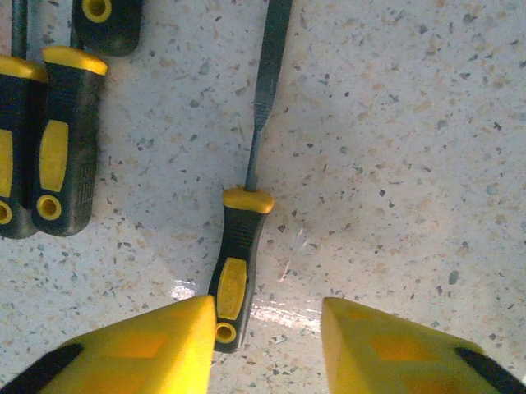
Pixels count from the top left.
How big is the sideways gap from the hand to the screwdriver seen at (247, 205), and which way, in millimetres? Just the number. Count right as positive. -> -7
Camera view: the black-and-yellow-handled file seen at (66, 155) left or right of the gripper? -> left
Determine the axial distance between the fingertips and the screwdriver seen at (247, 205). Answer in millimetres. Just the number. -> 25
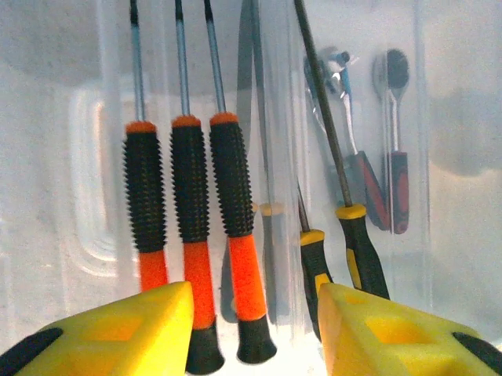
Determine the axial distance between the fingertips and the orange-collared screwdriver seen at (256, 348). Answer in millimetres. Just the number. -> 8
